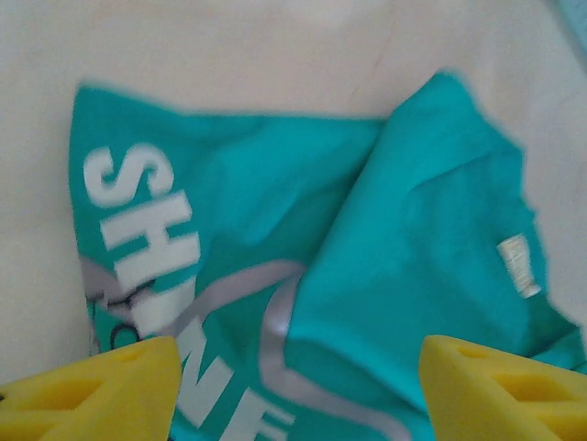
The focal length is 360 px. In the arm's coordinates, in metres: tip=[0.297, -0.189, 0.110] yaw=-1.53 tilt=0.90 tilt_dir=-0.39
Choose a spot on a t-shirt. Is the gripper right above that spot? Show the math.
T-shirt: at (431, 211)
Spot straight below the gripper: (212, 352)
Gap right in the image ≈ 0.134 m
Gap up in the image ≈ 0.085 m
Image right, in the arm's axes = (cos(yaw), sin(yaw)) = (cos(-1.53), sin(-1.53)) = (0.041, -0.999)
Image up, in the arm's axes = (-sin(yaw), cos(yaw)) = (0.999, 0.041)
Move = gap right * image right + gap up * image up = 0.134 * (0.041, -0.999) + 0.085 * (0.999, 0.041) = (0.090, -0.130) m
Goal = tip + move = (0.297, -0.189) + (0.090, -0.130) = (0.387, -0.319) m
Distance to move = sqrt(0.090^2 + (-0.130)^2) = 0.158 m
Lined up (within 0.02 m)? 0.158 >= 0.02, so no
